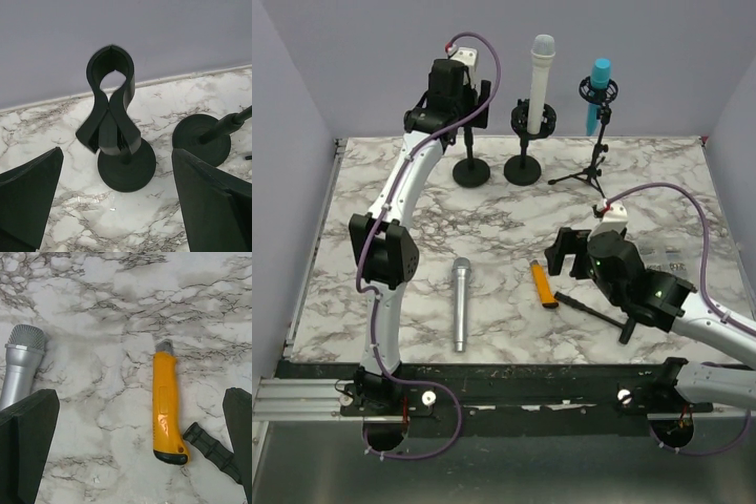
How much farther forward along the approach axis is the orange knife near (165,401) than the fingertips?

94 mm

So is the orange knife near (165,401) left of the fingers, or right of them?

right

